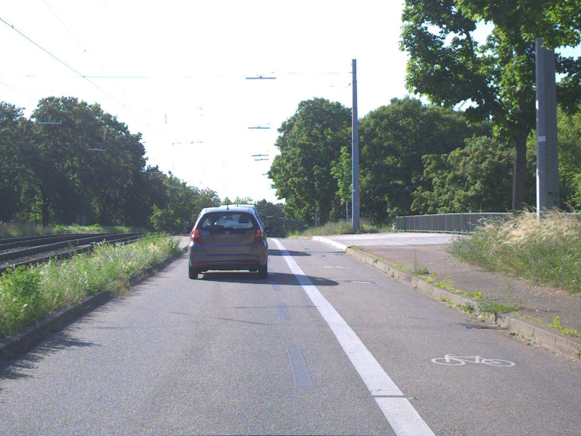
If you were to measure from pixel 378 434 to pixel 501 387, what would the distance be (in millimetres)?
2551

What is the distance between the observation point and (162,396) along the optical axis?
9.84 m

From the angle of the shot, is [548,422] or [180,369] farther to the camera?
[180,369]

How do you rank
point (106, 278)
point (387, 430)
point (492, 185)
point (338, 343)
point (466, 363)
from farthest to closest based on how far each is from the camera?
point (492, 185), point (106, 278), point (338, 343), point (466, 363), point (387, 430)

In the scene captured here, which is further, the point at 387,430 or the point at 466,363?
the point at 466,363

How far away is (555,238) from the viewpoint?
960 inches

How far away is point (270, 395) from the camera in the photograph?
1004 cm

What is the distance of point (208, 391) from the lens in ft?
33.1

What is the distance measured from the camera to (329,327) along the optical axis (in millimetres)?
15586

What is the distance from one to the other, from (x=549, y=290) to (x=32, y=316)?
32.7 feet

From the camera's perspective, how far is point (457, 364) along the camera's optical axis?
1214 cm

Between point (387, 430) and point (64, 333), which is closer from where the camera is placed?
point (387, 430)

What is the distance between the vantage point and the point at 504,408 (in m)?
9.58

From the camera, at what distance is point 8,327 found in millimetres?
12168

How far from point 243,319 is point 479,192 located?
53431 mm

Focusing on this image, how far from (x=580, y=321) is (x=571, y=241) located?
8195mm

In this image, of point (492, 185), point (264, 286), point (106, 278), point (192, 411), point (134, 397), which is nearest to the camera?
point (192, 411)

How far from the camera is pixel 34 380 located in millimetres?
10796

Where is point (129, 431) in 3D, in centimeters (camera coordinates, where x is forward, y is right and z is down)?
(836, -108, 143)

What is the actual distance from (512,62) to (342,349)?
20089 millimetres

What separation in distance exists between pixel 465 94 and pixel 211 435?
21.5 metres

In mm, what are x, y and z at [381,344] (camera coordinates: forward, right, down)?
(13776, 1009, 1389)

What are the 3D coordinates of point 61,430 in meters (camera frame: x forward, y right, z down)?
(8.47, -1.56, 1.44)
